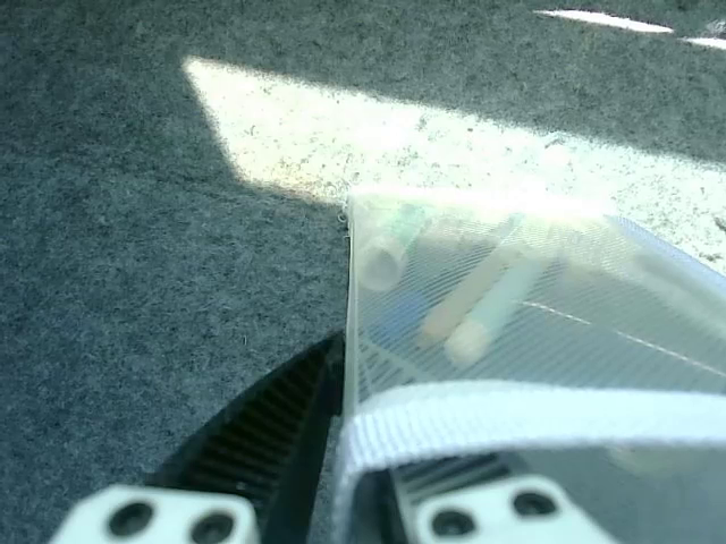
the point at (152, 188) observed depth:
28.3 centimeters
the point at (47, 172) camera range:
28.5 centimeters
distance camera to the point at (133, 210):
28.1 centimeters
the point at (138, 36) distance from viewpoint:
29.3 centimeters
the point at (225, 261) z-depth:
27.7 centimeters
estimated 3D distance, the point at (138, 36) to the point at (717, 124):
32.6 centimeters
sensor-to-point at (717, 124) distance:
27.9 centimeters
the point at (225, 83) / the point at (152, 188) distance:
7.2 centimeters
